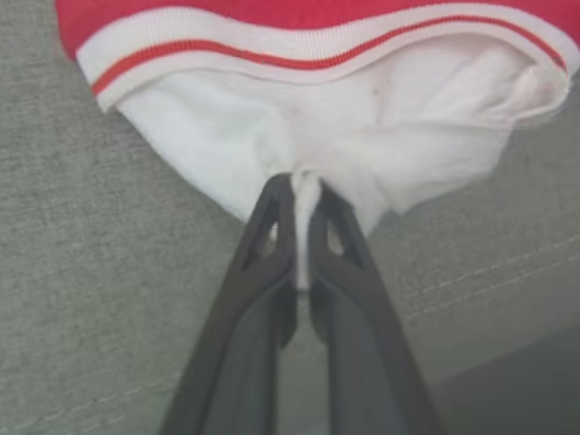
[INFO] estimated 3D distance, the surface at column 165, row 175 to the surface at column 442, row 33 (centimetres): 10
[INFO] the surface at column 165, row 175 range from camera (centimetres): 16
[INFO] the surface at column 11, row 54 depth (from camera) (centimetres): 15
